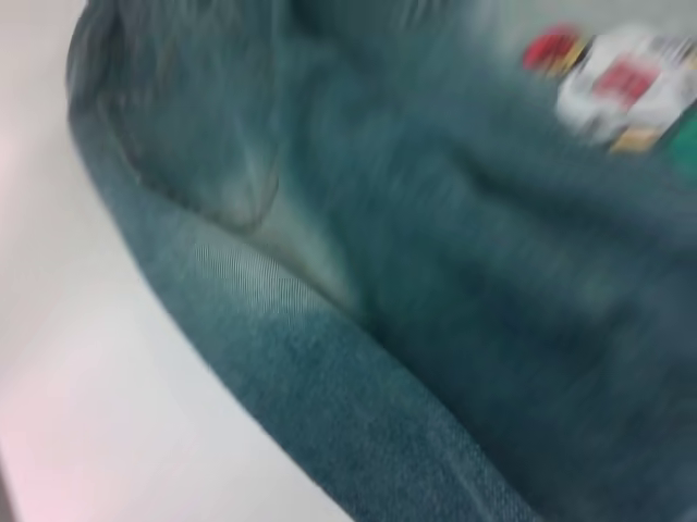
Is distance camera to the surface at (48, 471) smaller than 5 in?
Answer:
No.
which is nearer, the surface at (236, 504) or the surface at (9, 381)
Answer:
surface at (236, 504)
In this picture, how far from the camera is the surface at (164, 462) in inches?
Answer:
11.4
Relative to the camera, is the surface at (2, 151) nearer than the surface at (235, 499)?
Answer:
No.
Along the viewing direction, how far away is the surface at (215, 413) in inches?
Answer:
11.4
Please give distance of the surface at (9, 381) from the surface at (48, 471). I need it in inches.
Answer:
2.7
